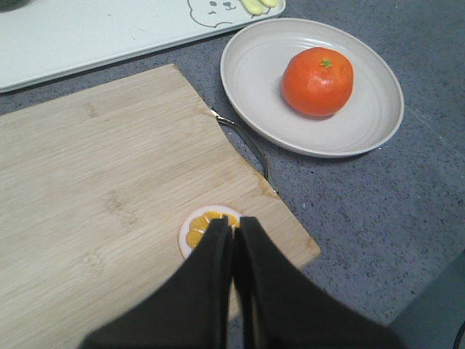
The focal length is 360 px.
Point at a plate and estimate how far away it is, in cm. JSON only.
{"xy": [257, 54], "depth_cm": 41.9}
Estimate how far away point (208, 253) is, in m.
0.095
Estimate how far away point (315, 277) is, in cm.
28.5
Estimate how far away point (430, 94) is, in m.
0.438
